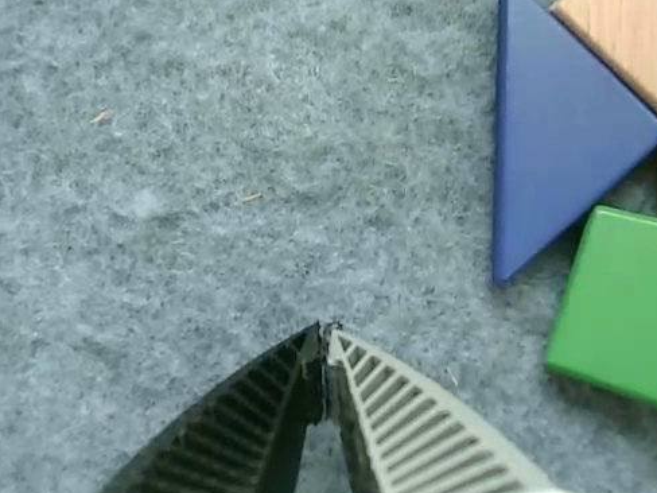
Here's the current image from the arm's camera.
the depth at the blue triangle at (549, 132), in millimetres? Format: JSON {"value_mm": 122}
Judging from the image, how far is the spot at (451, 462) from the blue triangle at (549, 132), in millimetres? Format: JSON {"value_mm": 70}
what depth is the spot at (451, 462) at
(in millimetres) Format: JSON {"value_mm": 87}
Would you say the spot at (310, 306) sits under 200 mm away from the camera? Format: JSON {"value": true}
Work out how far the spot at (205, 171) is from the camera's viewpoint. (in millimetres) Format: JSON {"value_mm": 140}
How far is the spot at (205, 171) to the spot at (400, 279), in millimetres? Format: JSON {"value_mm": 51}
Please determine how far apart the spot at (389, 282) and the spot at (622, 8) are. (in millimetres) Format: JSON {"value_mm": 74}
